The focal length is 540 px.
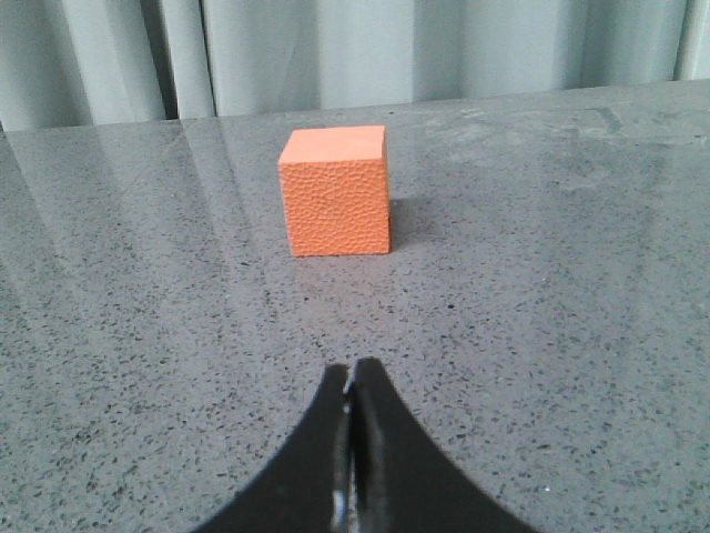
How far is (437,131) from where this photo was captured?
20.92 inches

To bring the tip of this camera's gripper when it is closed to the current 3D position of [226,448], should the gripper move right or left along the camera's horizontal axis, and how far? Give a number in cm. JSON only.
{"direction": "left", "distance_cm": 4.9}

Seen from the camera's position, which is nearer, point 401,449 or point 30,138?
point 401,449

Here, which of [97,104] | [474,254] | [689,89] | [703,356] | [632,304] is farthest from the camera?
[97,104]

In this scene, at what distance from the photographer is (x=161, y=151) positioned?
0.539 m

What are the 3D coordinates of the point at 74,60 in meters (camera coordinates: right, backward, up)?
(-0.320, -0.638, 0.223)

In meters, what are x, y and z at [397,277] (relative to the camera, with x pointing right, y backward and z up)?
(0.025, -0.299, -0.013)

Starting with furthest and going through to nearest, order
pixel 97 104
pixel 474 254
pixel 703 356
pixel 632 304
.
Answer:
pixel 97 104, pixel 474 254, pixel 632 304, pixel 703 356

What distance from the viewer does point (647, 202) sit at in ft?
1.167

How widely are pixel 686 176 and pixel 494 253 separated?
18.0cm

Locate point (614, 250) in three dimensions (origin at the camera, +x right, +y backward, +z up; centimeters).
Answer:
(14.6, -30.7, 0.2)

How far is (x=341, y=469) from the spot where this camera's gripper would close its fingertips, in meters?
0.042

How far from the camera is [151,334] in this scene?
10.61 inches

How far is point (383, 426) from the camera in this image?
85 millimetres

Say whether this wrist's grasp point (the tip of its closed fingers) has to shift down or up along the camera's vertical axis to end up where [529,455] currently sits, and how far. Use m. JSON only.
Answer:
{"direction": "down", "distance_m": 0.038}

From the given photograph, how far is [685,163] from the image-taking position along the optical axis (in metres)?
0.408

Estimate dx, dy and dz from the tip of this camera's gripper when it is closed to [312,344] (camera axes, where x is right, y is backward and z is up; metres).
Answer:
(-0.021, -0.137, -0.010)

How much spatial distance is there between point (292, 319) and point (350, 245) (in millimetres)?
68

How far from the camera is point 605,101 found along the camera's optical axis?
0.569 metres

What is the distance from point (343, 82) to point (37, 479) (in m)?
0.530

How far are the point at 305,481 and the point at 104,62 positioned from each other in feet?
2.141

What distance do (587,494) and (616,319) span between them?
101mm

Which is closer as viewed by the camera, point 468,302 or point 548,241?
point 468,302

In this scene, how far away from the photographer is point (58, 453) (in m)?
0.207

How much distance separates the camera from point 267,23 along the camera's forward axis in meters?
0.604

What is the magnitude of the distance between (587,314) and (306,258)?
0.512ft
